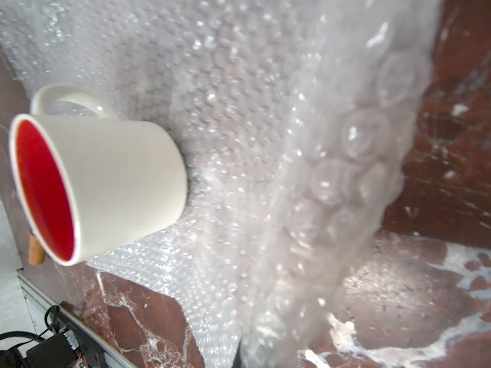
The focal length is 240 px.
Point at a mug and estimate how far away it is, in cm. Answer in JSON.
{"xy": [99, 173], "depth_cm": 13.0}
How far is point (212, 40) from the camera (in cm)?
14.8
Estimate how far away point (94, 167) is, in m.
0.128
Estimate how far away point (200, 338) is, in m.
0.237
